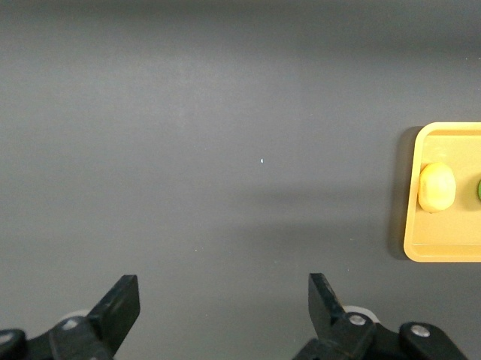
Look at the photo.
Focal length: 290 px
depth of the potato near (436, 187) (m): 0.50
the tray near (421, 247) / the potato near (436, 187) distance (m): 0.14
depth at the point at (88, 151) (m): 0.54
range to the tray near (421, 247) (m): 0.57
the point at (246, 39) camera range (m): 0.50
